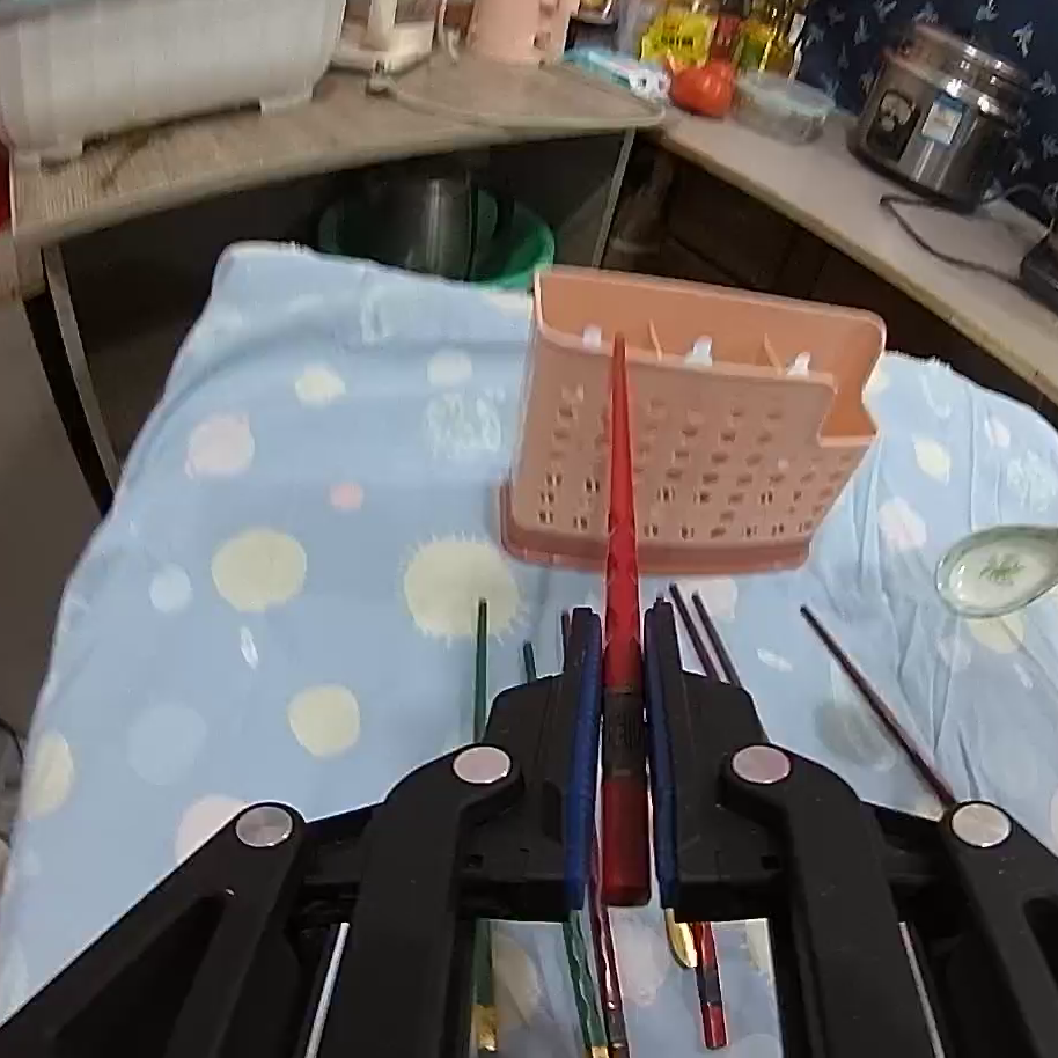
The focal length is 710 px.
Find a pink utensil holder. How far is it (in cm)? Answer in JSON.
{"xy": [702, 432], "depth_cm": 33.0}
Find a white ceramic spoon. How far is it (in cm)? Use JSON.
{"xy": [1026, 565], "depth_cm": 24.2}
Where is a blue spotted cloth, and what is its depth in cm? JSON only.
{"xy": [250, 524], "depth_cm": 35.0}
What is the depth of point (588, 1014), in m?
0.22
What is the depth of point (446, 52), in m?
0.90
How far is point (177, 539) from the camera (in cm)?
32.8
